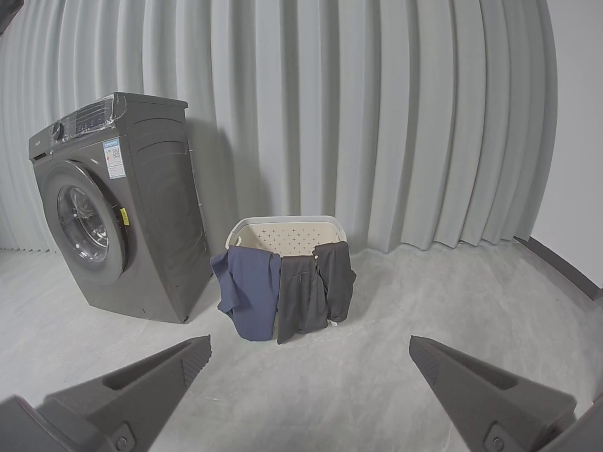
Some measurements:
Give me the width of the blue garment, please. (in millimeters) I'd put it at 173 millimetres.
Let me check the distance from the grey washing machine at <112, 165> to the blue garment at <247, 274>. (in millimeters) Best guess: 514 millimetres.
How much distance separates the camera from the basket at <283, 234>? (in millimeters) 870 millimetres from the camera.
